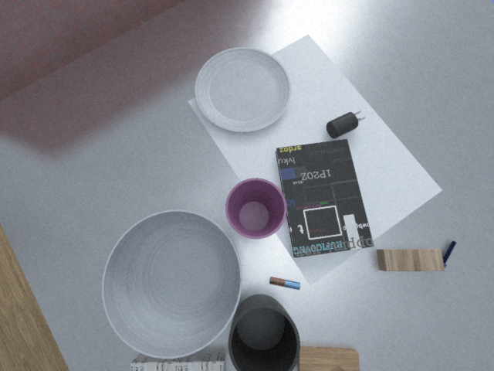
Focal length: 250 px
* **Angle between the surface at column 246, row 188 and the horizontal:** 83 degrees
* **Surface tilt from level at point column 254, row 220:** 0 degrees
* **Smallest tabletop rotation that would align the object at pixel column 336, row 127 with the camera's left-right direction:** 26 degrees
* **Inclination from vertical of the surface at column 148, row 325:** 21 degrees
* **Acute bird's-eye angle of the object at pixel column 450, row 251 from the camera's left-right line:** 53 degrees
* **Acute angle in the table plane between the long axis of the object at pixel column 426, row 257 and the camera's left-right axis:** 0 degrees
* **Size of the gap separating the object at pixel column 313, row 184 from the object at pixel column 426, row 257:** 1.0 cm
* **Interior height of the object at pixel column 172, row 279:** 8.2 cm
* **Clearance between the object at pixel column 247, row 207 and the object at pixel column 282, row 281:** 6.5 cm
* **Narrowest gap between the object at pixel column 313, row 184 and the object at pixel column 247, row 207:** 2.3 cm
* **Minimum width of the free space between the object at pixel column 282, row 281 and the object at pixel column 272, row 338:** 1.6 cm
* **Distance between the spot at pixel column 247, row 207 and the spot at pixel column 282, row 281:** 12.1 cm
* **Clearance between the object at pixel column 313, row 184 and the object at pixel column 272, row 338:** 6.4 cm
